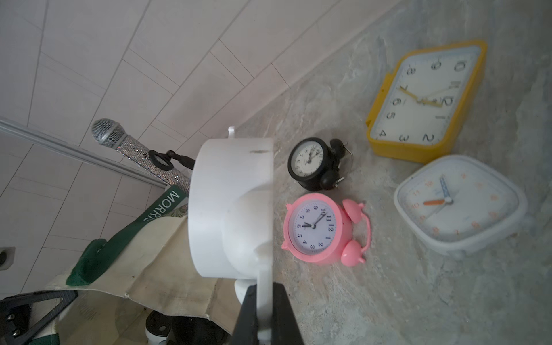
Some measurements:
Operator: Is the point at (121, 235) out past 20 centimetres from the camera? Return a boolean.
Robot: true
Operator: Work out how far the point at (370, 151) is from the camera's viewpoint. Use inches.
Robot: It's 13.5 inches away.
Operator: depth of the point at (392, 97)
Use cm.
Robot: Somewhere near 32.2 centimetres.
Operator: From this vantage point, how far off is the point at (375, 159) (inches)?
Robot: I'd say 13.1 inches.
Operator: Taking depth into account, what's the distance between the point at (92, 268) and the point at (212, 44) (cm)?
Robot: Around 47.4 centimetres.
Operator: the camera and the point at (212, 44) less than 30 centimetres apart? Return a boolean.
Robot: false
